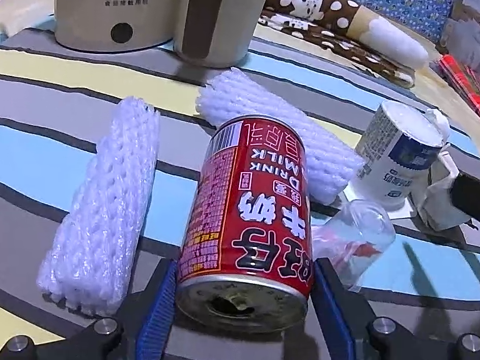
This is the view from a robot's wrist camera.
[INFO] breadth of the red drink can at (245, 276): 45 millimeters
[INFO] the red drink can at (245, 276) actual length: 91 millimeters
